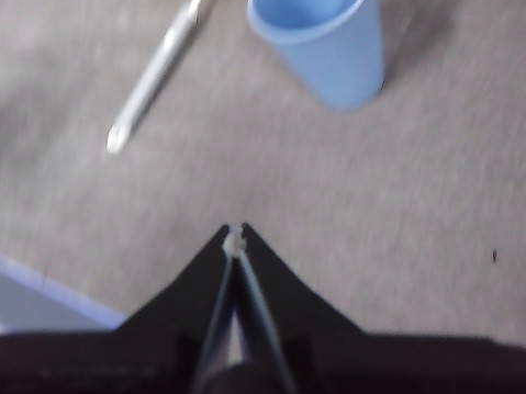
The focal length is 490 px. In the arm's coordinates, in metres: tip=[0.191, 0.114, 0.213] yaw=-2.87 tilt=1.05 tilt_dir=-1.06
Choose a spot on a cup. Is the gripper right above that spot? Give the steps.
Cup: pixel (313, 2)
Where the gripper would land: (369, 382)
Error right in the image ≈ 0.010 m (measured in the arm's xy plane; from this camera angle, the point appears left of the landing spot)
Error up in the image ≈ 0.241 m
Image right, in the arm's axes = (cos(yaw), sin(yaw)) = (cos(-2.87), sin(-2.87)) = (-0.963, -0.268)
Image up, in the arm's axes = (-sin(yaw), cos(yaw)) = (0.268, -0.963)
Move = error right · image right + error up · image up = 0.010 · (-0.963, -0.268) + 0.241 · (0.268, -0.963) = (0.055, -0.235) m
Goal = tip + move = (0.191, 0.114) + (0.055, -0.235) = (0.246, -0.121) m
Length of the move = √(0.055² + (-0.235)²) = 0.241 m
Lined up (within 0.02 m)? 0.241 ≥ 0.02, so no
